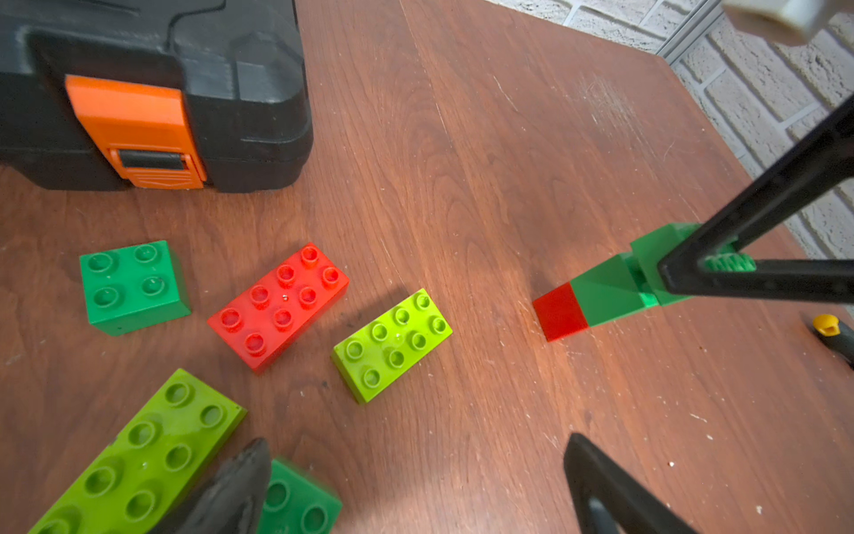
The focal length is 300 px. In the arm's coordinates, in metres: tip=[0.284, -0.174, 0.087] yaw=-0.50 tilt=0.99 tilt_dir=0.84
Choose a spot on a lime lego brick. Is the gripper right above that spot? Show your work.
Lime lego brick: at (387, 347)
Where the gripper would land: (373, 443)
Offset right in the image ≈ 0.000 m
Offset up in the image ≈ 0.043 m
Image right, in the arm's axes = (cos(yaw), sin(yaw)) = (cos(-0.50), sin(-0.50)) = (0.878, -0.479)
Image up, in the arm's axes = (-sin(yaw), cos(yaw)) = (0.479, 0.878)
Move = offset right × image right + offset up × image up = 0.000 × (0.878, -0.479) + 0.043 × (0.479, 0.878) = (0.021, 0.038) m
Goal = tip + move = (0.284, -0.174) + (0.021, 0.038) = (0.305, -0.136) m
Distance to move = √(0.021² + 0.038²) = 0.043 m
Lined up (within 0.02 m)? 0.043 ≥ 0.02, so no
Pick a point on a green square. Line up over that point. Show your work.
Green square: at (134, 288)
Where the gripper would land: (373, 443)
Offset right in the image ≈ -0.118 m
Offset up in the image ≈ 0.059 m
Image right, in the arm's axes = (cos(yaw), sin(yaw)) = (cos(-0.50), sin(-0.50)) = (0.878, -0.479)
Image up, in the arm's axes = (-sin(yaw), cos(yaw)) = (0.479, 0.878)
Move = offset right × image right + offset up × image up = -0.118 × (0.878, -0.479) + 0.059 × (0.479, 0.878) = (-0.075, 0.108) m
Goal = tip + move = (0.284, -0.174) + (-0.075, 0.108) = (0.209, -0.066) m
Distance to move = √((-0.075)² + 0.108²) = 0.131 m
Lined up before the move (within 0.02 m)? 0.131 ≥ 0.02, so no
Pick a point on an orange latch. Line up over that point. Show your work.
Orange latch: at (131, 117)
Where the gripper would land: (373, 443)
Offset right in the image ≈ -0.122 m
Offset up in the image ≈ 0.113 m
Image right, in the arm's axes = (cos(yaw), sin(yaw)) = (cos(-0.50), sin(-0.50)) = (0.878, -0.479)
Image up, in the arm's axes = (-sin(yaw), cos(yaw)) = (0.479, 0.878)
Move = offset right × image right + offset up × image up = -0.122 × (0.878, -0.479) + 0.113 × (0.479, 0.878) = (-0.053, 0.158) m
Goal = tip + move = (0.284, -0.174) + (-0.053, 0.158) = (0.231, -0.016) m
Distance to move = √((-0.053)² + 0.158²) = 0.167 m
Lined up before the move (within 0.02 m)? 0.167 ≥ 0.02, so no
